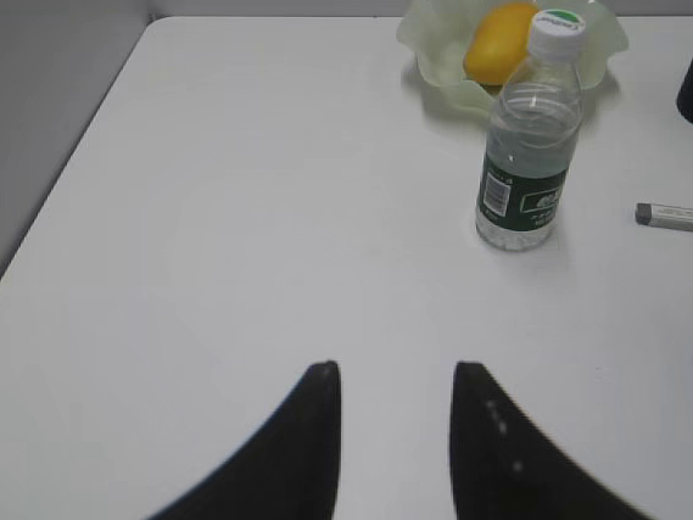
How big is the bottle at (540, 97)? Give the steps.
True size ≈ 17.1 cm
Edges: (505, 249), (561, 9)
Apparent size = √((561 − 505)² + (249 − 9)²) = 246 px
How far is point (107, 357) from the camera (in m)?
0.399
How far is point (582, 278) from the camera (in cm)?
43.5
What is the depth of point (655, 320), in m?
0.410
